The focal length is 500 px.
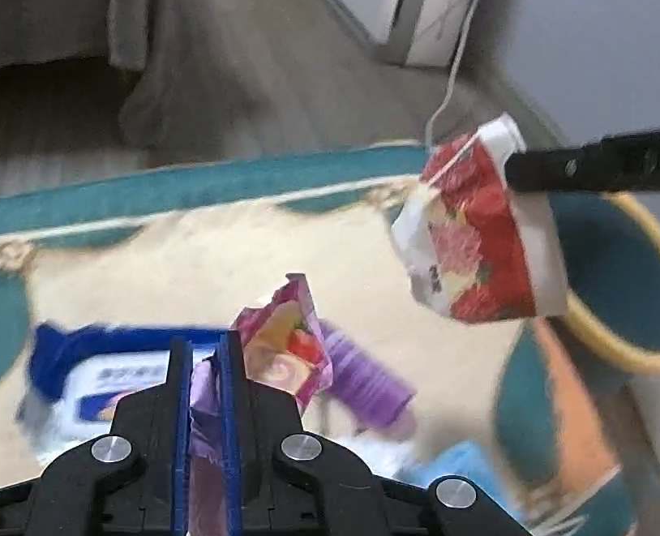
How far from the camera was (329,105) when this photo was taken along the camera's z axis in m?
0.963

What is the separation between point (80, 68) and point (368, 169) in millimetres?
746

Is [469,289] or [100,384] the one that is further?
[100,384]

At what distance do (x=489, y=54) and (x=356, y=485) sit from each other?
1.266 m

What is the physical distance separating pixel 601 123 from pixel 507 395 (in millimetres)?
761

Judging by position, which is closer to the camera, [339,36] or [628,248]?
[628,248]

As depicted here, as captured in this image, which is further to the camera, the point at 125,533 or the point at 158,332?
the point at 158,332

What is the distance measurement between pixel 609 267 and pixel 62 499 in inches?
25.78

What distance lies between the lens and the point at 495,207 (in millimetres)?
228

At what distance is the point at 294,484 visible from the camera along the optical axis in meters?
0.076

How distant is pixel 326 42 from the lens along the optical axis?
1143 mm

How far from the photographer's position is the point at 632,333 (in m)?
0.531

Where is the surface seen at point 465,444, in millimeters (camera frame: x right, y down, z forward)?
(86, 106, 283)

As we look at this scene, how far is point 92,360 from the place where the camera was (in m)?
0.274

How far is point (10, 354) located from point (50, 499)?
284mm

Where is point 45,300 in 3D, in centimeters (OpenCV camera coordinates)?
(-19.9, 2.6, 31.3)

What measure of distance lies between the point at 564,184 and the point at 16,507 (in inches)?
8.26

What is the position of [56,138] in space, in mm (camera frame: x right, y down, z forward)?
(-456, -219, 731)

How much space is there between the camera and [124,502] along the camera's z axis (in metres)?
0.066

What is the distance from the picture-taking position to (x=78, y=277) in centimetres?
33.1

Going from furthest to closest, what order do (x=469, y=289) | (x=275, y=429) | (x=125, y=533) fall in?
1. (x=469, y=289)
2. (x=275, y=429)
3. (x=125, y=533)

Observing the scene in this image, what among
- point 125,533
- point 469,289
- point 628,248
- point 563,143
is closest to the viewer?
point 125,533

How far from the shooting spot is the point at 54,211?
35.0 centimetres
